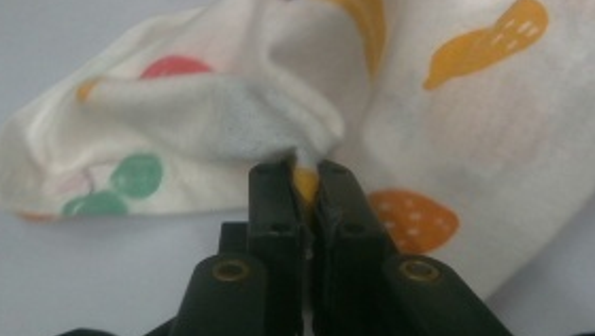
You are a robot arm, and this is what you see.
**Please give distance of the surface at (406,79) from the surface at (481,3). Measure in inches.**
1.6

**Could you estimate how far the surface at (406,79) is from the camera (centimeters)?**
14.7

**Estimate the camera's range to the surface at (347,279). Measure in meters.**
0.077

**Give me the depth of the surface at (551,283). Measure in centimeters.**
12.5

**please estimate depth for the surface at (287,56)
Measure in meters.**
0.117

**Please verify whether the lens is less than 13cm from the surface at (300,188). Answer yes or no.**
yes

